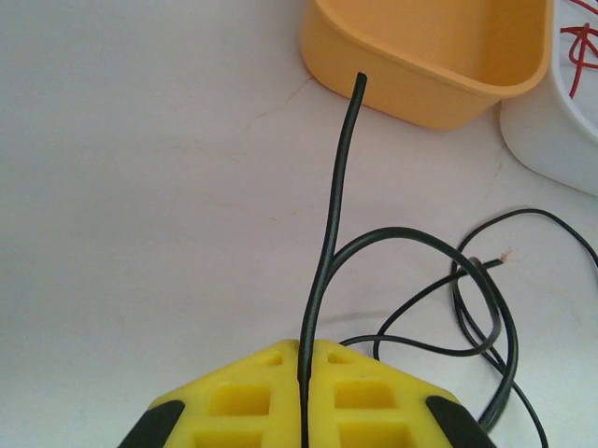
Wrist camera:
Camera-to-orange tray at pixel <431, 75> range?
206 mm.

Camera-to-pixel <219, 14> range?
263 mm.

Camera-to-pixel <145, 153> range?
221 mm.

